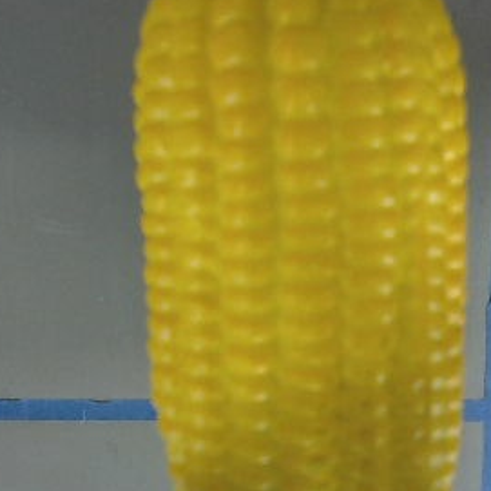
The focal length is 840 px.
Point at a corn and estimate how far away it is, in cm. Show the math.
Pixel: (299, 87)
Edges: (149, 307), (462, 307)
Apparent span = 462 − 149 = 313 px
True span ≈ 4.5 cm
Depth = focal length × true span ÷ apparent span = 840 × 4.5 ÷ 313 = 12.1 cm
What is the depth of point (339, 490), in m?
0.119
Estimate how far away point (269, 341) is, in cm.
11.5
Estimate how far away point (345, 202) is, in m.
0.112
